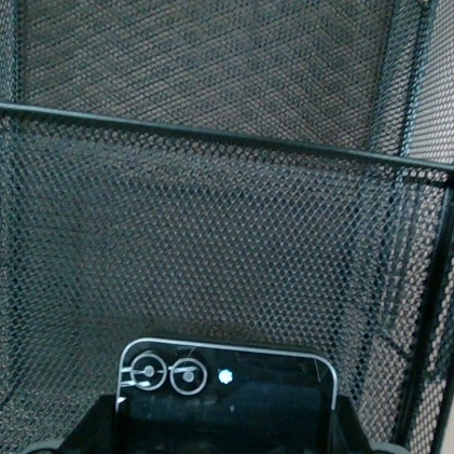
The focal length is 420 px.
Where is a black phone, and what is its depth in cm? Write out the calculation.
Pixel: (222, 430)
Opposite edges: (115, 426), (327, 440)
Size in the image = sqrt((327 - 115)^2 + (440 - 426)^2) = 212 px
Physical size ≈ 7.1 cm
Distance from the camera = focal length * physical size / size in the image = 420 * 7.1 / 212 = 14.1 cm
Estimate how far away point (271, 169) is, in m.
0.284
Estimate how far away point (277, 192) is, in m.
0.287
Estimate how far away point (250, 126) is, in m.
0.280
